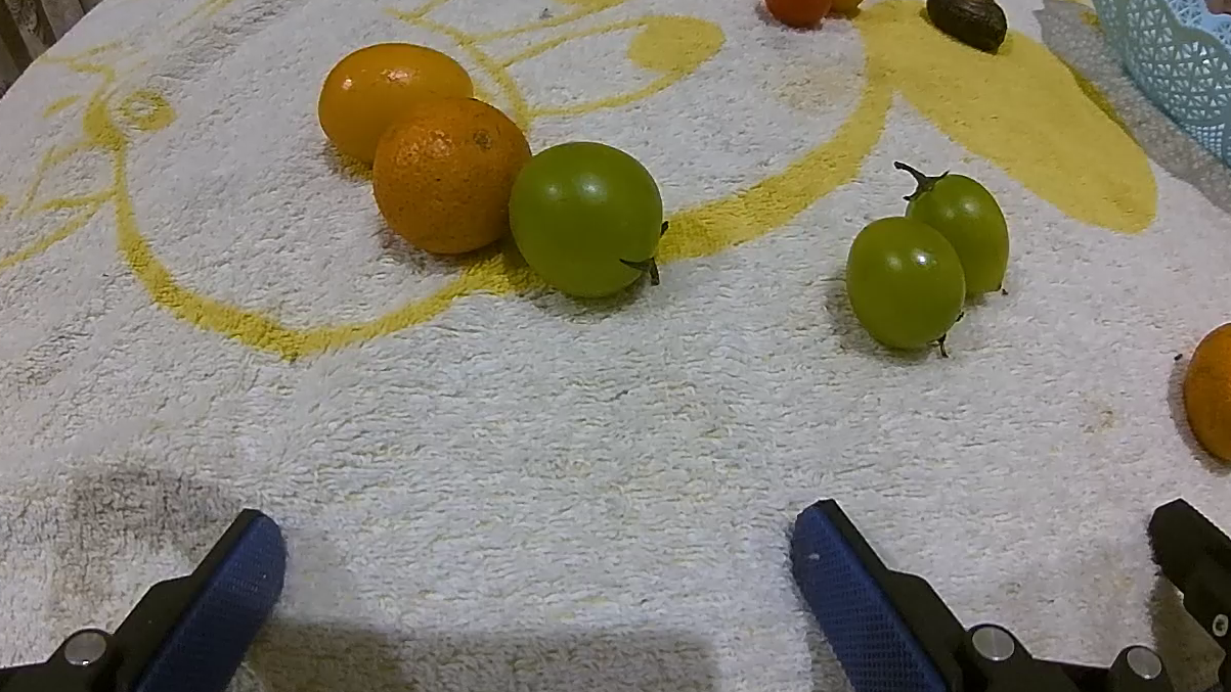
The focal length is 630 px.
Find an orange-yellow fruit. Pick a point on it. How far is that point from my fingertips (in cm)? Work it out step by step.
Where the fingertips would meet: pixel (532, 497), depth ≈ 13.1 cm
Orange-yellow fruit: pixel (447, 165), depth ≈ 13.5 cm
Ahead = object depth - fingertip depth = 13.5 - 13.1 = 0.4 cm
Right of the fingertips ≈ -1.9 cm
Down from the fingertips ≈ -7.2 cm
Straight-line distance = √(ahead² + right² + down²) = √(0.4² + (-1.9)² + (-7.2)²) = 7.5 cm
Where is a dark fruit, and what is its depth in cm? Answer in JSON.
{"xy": [964, 12], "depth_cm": 20.3}
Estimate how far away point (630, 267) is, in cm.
13.2
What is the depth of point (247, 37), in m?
0.237
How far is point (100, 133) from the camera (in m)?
0.200
